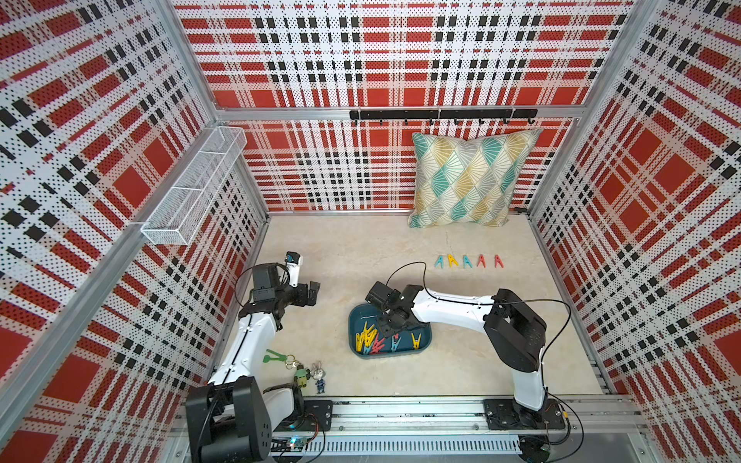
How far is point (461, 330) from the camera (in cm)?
90.5
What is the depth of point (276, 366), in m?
0.842
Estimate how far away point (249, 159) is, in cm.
107.3
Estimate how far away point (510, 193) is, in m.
1.067
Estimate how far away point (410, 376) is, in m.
0.820
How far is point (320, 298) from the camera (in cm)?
98.2
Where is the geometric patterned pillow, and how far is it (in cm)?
(471, 181), 95.6 cm
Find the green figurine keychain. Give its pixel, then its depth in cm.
(303, 374), 80.7 cm
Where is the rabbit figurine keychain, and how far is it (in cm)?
(318, 374), 79.8 cm
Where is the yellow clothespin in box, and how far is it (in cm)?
(365, 338), 86.6 cm
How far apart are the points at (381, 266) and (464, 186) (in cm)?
41.8
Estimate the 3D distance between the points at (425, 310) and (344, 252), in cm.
57.5
